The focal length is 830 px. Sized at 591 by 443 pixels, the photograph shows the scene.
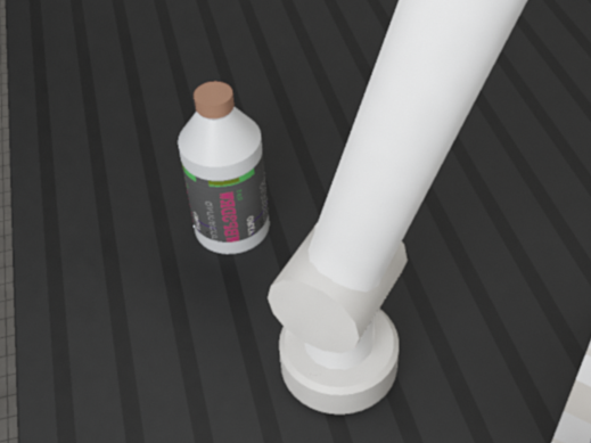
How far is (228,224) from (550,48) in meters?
0.44

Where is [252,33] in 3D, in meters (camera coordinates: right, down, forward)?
(-0.050, -0.216, 0.963)

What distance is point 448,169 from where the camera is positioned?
0.80 m

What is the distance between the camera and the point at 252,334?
0.68 m

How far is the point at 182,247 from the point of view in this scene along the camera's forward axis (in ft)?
2.44

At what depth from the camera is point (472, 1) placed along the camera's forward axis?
1.134 feet

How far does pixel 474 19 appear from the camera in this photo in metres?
0.35

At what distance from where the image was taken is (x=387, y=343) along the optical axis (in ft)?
2.05

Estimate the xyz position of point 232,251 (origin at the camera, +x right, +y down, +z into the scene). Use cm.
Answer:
(-5.5, 2.6, 73.4)

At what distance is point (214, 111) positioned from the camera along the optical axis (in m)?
0.64

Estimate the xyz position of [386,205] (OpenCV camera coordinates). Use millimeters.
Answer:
(50, -9, 460)

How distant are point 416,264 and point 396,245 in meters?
0.22

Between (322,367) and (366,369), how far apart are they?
0.104 feet

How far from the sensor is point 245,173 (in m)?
0.68

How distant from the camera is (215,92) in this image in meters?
0.65
